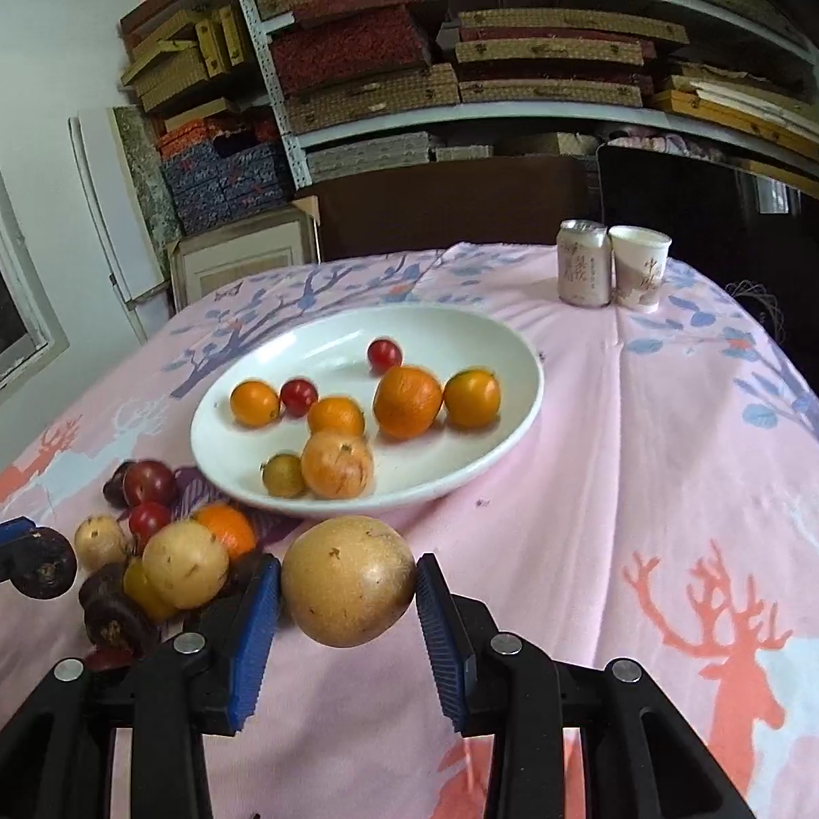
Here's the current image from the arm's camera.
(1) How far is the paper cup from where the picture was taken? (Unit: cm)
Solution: 30.5 cm.
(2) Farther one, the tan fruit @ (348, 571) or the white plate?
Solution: The white plate.
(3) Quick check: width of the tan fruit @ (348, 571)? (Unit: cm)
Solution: 3.9 cm.
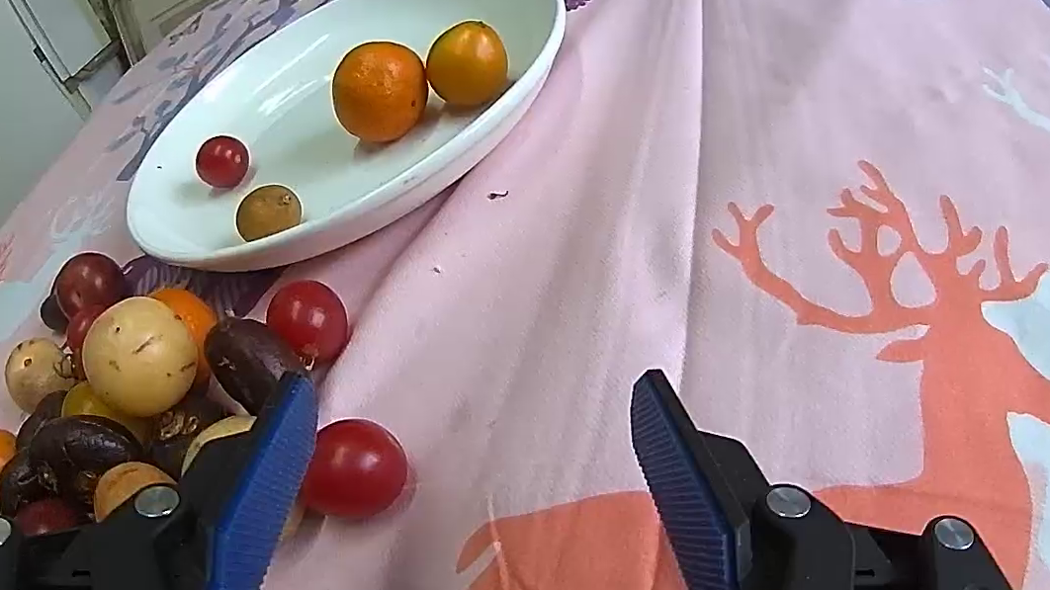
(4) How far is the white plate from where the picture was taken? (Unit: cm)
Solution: 38.1 cm.
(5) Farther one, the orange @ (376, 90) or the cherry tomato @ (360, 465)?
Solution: The orange.
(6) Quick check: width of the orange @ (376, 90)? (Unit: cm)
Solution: 4.3 cm.
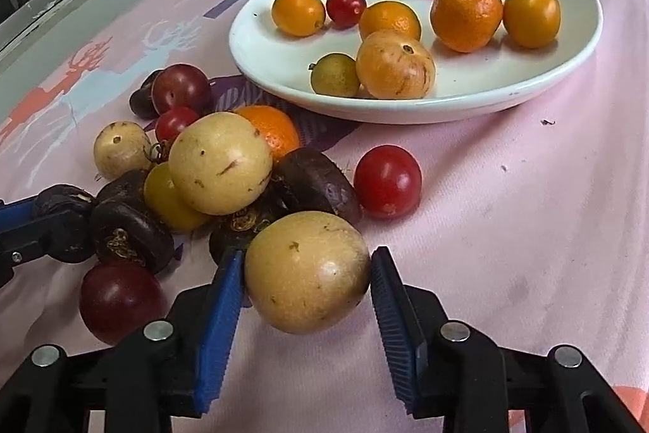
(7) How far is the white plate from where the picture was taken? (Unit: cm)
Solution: 25.5 cm.
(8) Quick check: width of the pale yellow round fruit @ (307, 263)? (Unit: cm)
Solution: 3.9 cm.
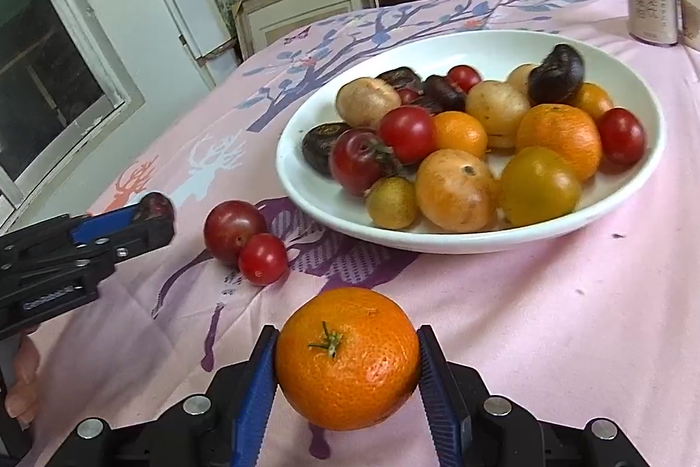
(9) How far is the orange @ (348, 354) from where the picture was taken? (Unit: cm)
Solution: 10.0 cm.
